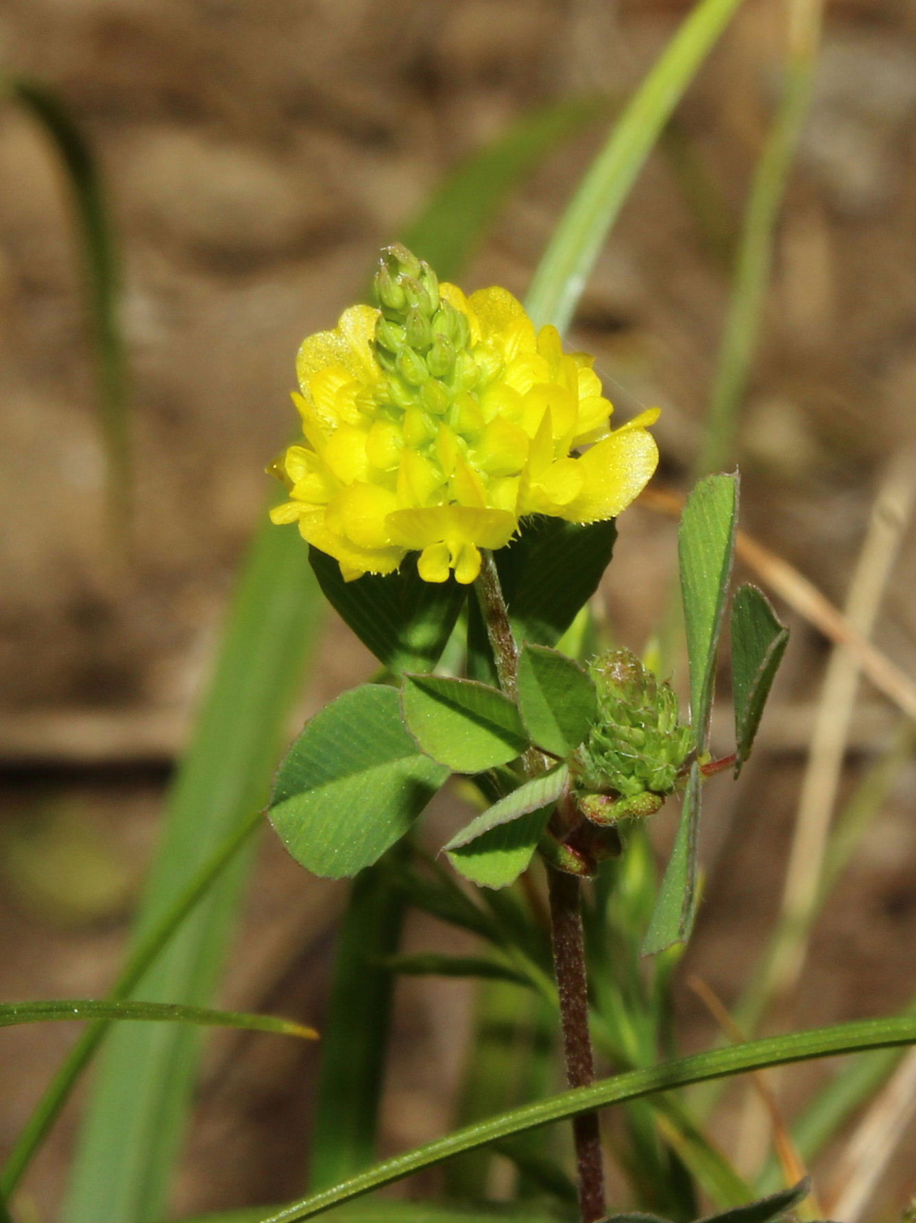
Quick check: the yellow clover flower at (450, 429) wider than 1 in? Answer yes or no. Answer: No
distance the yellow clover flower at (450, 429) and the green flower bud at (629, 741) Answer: About 0.5 in
